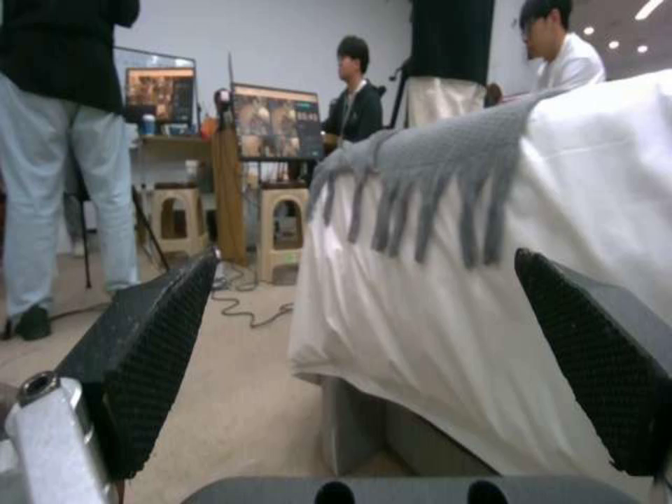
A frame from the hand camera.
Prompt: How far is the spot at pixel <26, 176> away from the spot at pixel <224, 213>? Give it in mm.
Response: 1132 millimeters.

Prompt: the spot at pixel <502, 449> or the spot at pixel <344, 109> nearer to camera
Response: The spot at pixel <502, 449>.

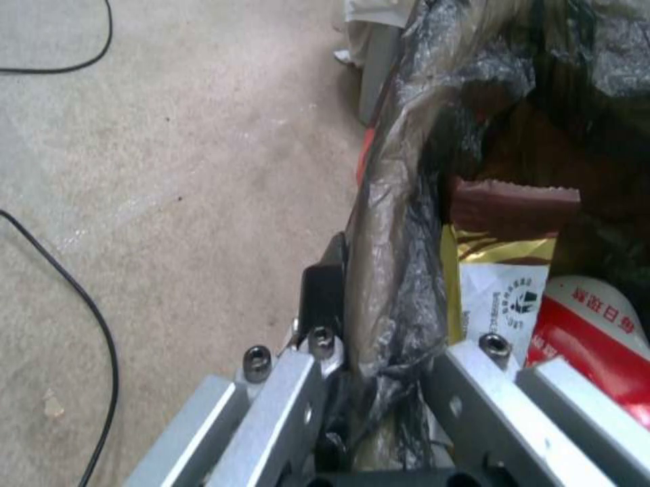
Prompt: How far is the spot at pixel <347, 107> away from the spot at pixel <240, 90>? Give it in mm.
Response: 247 millimeters.

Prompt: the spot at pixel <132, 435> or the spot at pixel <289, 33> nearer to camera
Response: The spot at pixel <132, 435>.

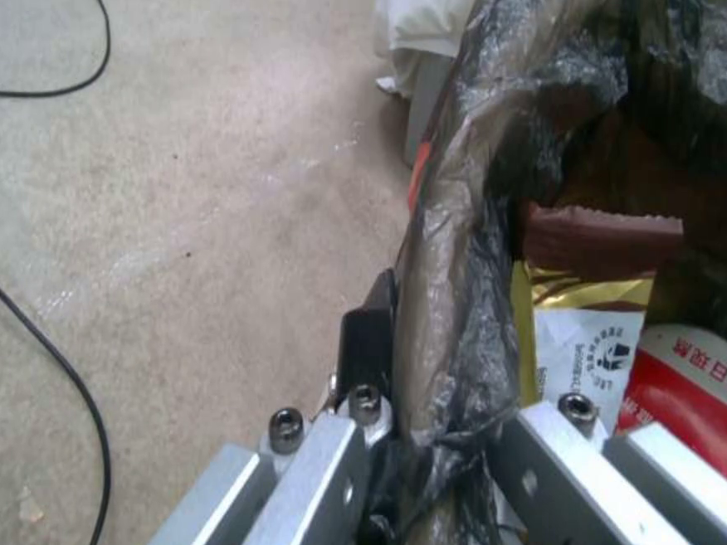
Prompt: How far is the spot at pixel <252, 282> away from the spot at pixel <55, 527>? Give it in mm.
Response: 289 millimeters.

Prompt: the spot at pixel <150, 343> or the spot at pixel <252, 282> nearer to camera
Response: The spot at pixel <150, 343>.

